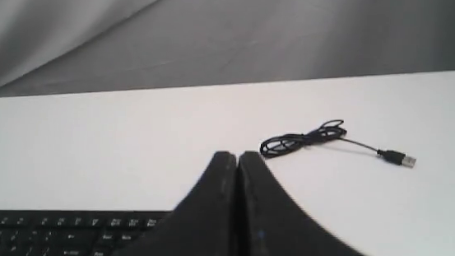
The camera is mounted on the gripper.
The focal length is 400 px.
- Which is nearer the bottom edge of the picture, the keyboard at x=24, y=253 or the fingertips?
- The keyboard at x=24, y=253 is closer to the bottom edge than the fingertips.
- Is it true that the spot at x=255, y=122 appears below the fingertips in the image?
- No.
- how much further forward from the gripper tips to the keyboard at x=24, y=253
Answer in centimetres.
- Estimated 21.5 cm.
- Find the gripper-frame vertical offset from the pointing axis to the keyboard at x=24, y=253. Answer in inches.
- The gripper should go 8.4 in down.
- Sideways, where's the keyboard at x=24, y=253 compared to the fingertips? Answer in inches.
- Close to 7.8 in left.
